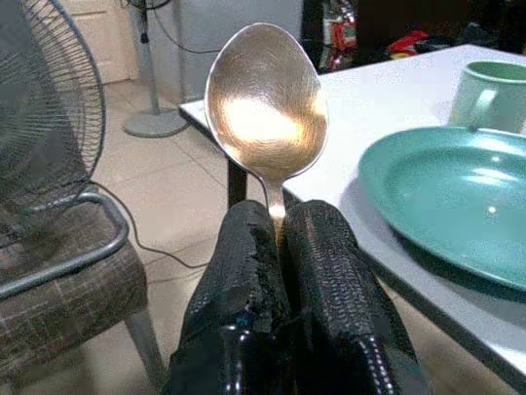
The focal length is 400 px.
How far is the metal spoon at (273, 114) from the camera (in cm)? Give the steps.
True size ≈ 4.8 cm
Endpoints: (225, 45), (309, 166)
Size in the image = √((309 − 225)² + (166 − 45)²) = 147 px
Depth = focal length × true size / size in the image = 400 × 4.8 / 147 = 13.1 cm
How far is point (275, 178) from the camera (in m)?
0.122
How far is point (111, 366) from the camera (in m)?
0.905
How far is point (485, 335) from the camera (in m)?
0.227
